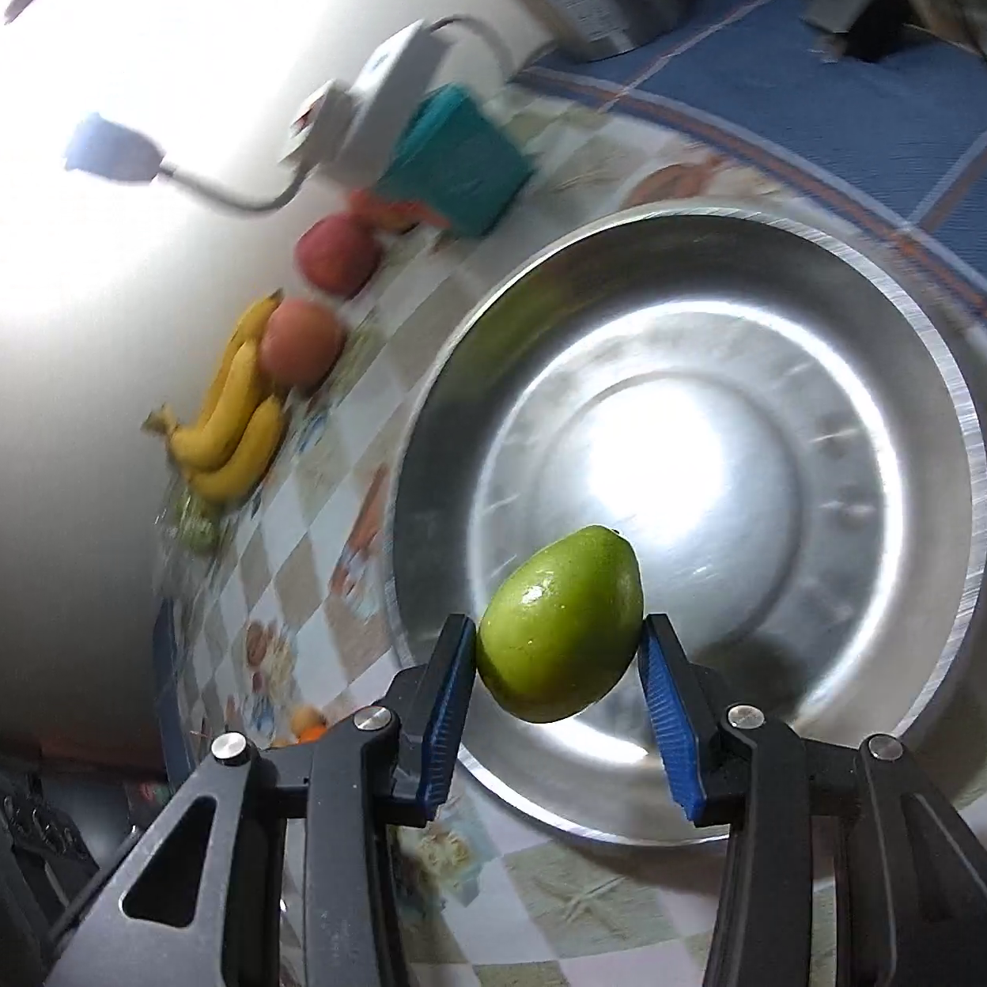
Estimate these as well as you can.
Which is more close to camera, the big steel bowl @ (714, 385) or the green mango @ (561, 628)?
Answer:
The green mango
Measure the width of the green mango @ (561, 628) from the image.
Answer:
1.9 in
